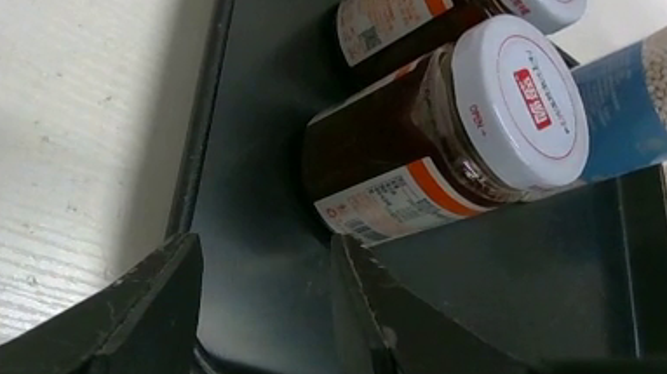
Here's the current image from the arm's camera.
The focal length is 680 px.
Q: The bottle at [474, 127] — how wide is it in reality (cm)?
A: 5.7cm.
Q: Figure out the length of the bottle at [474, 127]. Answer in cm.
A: 10.4cm.
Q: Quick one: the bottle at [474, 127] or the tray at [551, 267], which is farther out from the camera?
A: The tray.
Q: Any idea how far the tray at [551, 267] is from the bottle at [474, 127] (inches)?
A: 7.9in.
